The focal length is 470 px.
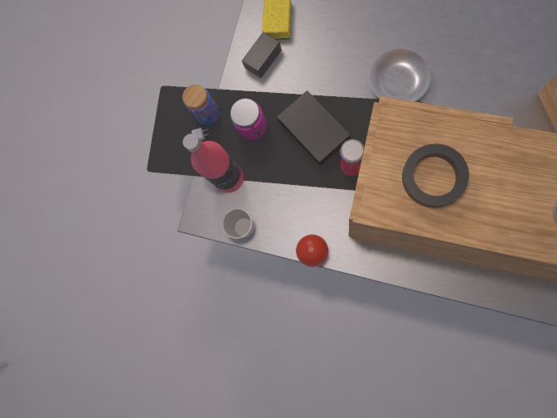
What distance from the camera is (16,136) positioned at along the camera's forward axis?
2102 mm

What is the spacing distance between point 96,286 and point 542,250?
166.6cm

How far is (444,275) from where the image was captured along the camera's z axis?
108.1 centimetres

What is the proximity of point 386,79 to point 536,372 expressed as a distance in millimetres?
1203

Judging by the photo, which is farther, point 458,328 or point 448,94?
point 458,328

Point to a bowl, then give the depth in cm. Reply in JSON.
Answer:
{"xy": [399, 75], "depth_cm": 117.2}

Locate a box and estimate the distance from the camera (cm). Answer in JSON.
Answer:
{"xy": [262, 55], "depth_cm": 119.2}

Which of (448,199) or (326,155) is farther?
(326,155)

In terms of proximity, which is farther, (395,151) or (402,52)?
(402,52)

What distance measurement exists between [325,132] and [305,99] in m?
0.100

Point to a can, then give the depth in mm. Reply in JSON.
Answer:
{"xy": [351, 157], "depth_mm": 1021}

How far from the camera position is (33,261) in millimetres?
1990

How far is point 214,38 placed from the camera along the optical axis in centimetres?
204.6

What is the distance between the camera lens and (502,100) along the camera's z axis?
1.129m

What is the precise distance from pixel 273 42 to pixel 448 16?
44.8cm

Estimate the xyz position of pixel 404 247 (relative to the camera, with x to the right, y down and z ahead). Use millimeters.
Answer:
(283, 86, 1047)

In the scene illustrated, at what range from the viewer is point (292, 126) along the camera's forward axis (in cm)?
115.4

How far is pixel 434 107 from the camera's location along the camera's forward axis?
857mm

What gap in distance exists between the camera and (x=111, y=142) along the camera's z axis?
203.2cm

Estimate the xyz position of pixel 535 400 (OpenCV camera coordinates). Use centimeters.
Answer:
(90.1, 67.1, 163.1)
